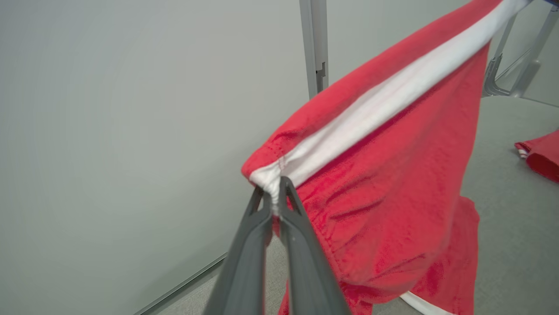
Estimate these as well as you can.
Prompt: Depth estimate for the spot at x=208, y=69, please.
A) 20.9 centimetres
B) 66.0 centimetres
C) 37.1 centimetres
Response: C)

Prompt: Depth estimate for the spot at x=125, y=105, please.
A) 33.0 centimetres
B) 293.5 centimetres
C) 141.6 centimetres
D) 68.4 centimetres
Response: A)

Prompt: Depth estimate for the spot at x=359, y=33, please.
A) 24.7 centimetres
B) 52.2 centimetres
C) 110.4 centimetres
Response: B)

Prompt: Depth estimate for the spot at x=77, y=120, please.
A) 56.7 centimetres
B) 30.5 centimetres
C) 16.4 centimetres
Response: B)

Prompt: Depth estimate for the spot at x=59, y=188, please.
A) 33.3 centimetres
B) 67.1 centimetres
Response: A)

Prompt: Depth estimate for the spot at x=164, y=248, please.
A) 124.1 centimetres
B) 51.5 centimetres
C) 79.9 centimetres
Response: B)

